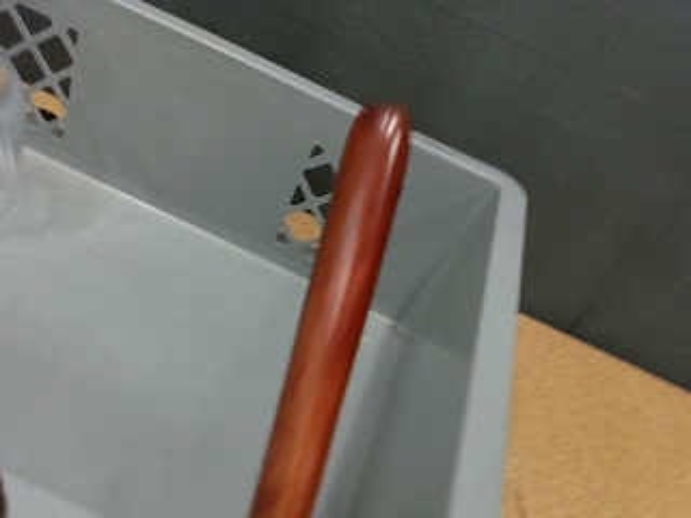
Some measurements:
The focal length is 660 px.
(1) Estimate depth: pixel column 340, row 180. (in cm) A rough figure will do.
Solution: About 11 cm.
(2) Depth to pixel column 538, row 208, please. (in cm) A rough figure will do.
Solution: About 54 cm.
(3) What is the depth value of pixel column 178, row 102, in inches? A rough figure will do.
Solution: About 15 in.
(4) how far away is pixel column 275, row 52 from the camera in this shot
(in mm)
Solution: About 522 mm.
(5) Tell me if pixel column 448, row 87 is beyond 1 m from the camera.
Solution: Nope.
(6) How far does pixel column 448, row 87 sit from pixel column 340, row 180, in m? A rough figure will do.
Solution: About 0.42 m.
